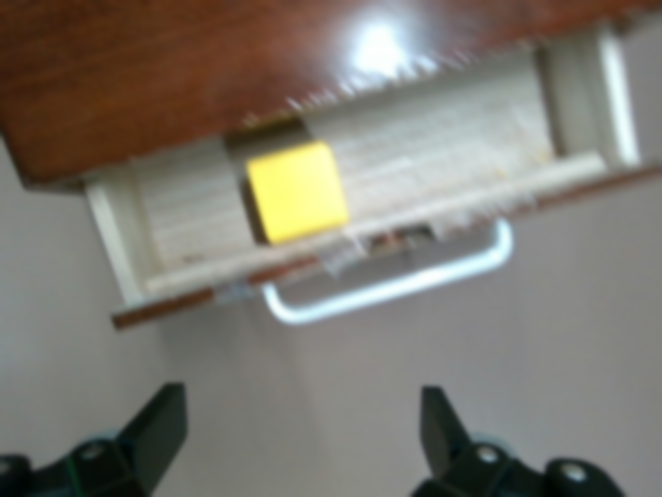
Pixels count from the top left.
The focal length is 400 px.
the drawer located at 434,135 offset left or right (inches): 3.4 to the right
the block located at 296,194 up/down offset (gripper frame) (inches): 3.3 up
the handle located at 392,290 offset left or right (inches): 2.2 to the right
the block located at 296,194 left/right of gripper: left
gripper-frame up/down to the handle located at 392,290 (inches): 0.5 up
